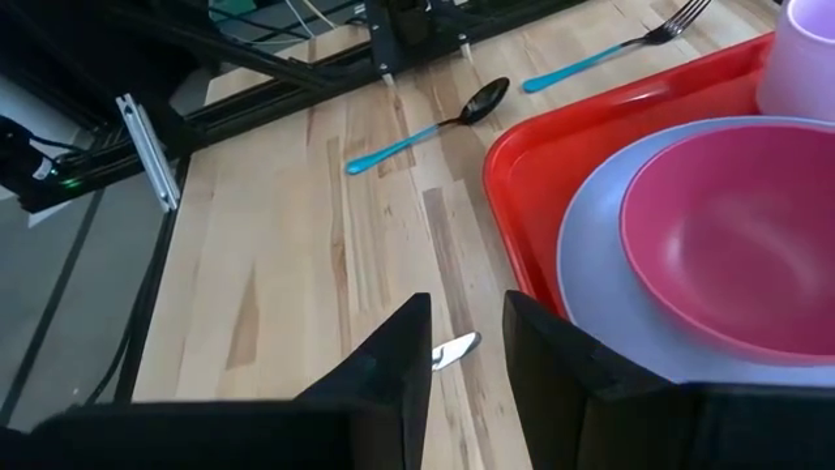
Q: If the pale pink cup at (796, 93) were pushed to the left in the image, would it end up nearer the photo's centre?
A: Yes.
Q: Sliding the plate at (613, 308) straight sideways out of the frame, which way is the shorter trip, right or left?
A: Right.
Q: Of the two sideways gaps around the plate at (613, 308), is the gap to the left border the smaller one?
A: No.
Q: To spot the pale pink cup at (796, 93) near the beginning of an edge-to-edge sweep of the photo, should the sweep begin at the left or right edge?
A: Right.
